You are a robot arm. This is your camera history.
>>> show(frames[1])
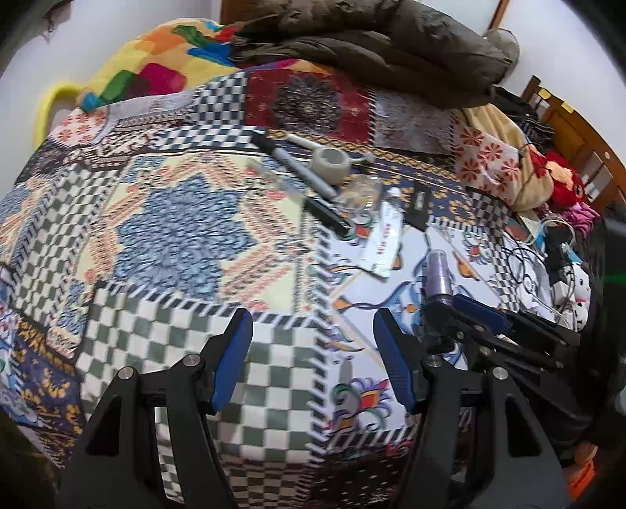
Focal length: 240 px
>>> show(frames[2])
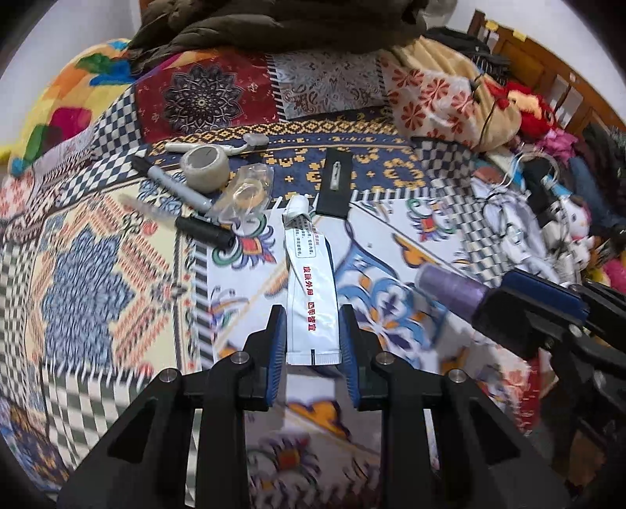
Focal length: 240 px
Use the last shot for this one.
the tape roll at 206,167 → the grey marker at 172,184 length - 3.7 cm.
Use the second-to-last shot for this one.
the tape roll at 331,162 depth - 22.9 cm.
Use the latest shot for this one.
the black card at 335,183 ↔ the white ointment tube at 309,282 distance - 9.5 cm.
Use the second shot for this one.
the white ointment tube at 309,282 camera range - 13.0 cm.
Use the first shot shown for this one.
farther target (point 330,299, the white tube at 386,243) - The white tube at 386,243.
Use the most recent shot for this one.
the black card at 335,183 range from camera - 18.8 cm.
